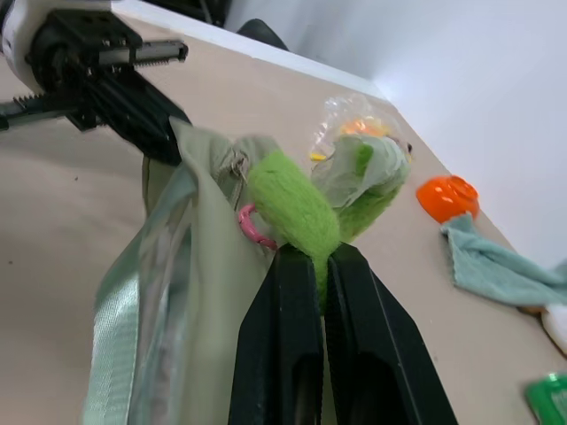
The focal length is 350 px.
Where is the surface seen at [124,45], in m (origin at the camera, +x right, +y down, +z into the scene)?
(-0.080, -0.085, 0.178)

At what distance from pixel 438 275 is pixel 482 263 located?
92 millimetres

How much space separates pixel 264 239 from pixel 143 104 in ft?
0.358

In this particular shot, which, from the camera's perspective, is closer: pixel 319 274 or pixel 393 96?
pixel 319 274

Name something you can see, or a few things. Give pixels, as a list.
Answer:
- little pink ring (251,228)

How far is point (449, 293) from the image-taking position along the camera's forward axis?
0.445m

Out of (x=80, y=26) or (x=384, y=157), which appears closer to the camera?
(x=384, y=157)

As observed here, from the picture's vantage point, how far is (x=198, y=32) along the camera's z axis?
671 mm

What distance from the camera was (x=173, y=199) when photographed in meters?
0.151

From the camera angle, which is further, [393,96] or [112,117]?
[393,96]

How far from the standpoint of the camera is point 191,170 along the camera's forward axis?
0.139 metres

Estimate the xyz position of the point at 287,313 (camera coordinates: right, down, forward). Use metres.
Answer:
(0.001, 0.019, 0.064)

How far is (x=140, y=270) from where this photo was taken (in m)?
0.166

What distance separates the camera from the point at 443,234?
0.544 meters

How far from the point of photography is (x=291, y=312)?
0.064 metres

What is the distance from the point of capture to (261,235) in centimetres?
11.2

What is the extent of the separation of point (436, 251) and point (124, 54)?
46.5cm

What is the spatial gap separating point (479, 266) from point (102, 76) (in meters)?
0.514
